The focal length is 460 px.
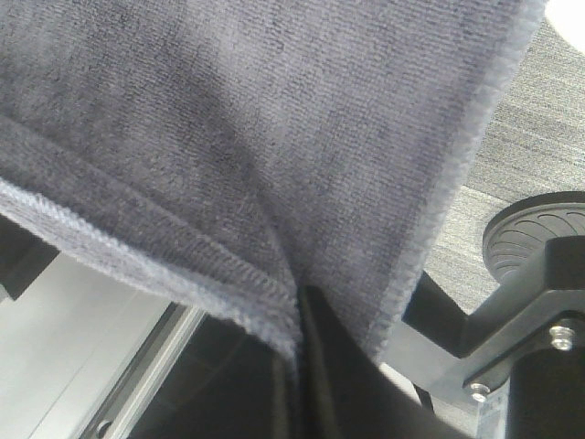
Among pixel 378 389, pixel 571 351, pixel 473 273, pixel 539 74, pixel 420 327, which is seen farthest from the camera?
pixel 473 273

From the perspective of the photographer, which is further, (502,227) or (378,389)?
(502,227)

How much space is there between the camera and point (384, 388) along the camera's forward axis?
7.4cm

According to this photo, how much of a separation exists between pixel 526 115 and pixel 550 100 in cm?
5.1

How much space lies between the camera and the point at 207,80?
14.1 centimetres

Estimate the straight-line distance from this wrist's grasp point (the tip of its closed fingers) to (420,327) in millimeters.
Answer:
149

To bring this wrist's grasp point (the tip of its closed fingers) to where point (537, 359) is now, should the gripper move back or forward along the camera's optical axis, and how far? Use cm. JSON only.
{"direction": "forward", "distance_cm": 6.2}

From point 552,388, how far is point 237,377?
0.486 ft

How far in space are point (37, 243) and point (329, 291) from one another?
0.198 meters

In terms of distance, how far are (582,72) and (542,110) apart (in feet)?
0.308

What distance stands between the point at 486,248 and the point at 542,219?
6.54 inches

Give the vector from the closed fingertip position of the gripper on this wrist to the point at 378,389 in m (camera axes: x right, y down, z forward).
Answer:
(0.014, -0.002, -0.047)

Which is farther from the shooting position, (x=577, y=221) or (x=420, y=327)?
(x=577, y=221)

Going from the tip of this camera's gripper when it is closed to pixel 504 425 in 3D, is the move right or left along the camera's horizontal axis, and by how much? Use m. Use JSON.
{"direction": "right", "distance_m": 0.079}

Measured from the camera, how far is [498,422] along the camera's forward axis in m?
0.175

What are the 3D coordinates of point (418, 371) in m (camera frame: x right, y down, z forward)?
(0.072, 0.096, 0.265)

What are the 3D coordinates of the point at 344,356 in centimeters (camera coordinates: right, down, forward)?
(0.9, 2.8, 8.4)

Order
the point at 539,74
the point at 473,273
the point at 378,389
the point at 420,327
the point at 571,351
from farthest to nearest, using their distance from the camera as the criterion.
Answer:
the point at 473,273 → the point at 539,74 → the point at 420,327 → the point at 571,351 → the point at 378,389

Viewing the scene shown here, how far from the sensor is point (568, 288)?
0.179m

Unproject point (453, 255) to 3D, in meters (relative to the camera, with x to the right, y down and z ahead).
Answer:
(0.436, 0.140, 1.241)

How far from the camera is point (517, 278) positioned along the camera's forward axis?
213 millimetres

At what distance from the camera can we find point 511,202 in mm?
1056

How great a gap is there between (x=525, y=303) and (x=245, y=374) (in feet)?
0.485

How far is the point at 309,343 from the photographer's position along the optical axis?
0.090 metres

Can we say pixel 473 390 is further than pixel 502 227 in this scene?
No

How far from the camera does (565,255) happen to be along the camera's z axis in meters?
0.189

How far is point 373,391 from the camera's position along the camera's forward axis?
0.238 feet
